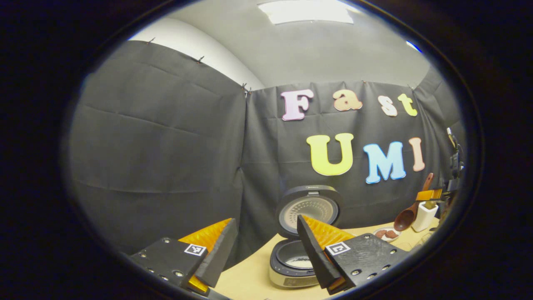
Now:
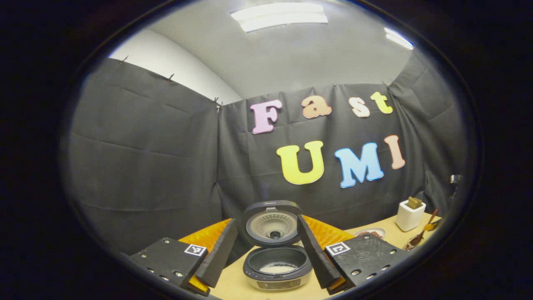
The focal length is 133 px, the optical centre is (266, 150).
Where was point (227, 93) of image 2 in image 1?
[254, 81]
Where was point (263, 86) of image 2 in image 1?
[289, 78]
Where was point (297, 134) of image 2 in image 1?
[327, 125]
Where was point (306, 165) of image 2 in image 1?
[335, 156]
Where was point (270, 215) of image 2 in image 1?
[309, 201]
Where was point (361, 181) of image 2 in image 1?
[385, 178]
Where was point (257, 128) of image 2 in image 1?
[288, 115]
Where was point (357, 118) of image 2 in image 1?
[385, 116]
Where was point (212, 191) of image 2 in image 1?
[235, 176]
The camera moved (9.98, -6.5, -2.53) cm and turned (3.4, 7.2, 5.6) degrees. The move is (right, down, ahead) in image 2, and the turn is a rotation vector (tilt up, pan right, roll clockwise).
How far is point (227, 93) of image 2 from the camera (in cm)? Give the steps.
Same point in image 1: (254, 81)
Lens distortion: too large to triangulate
Estimated depth ≈ 272.6 cm
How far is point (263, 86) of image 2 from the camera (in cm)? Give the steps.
Same point in image 1: (289, 78)
Lens distortion: too large to triangulate
Estimated depth ≈ 295.6 cm
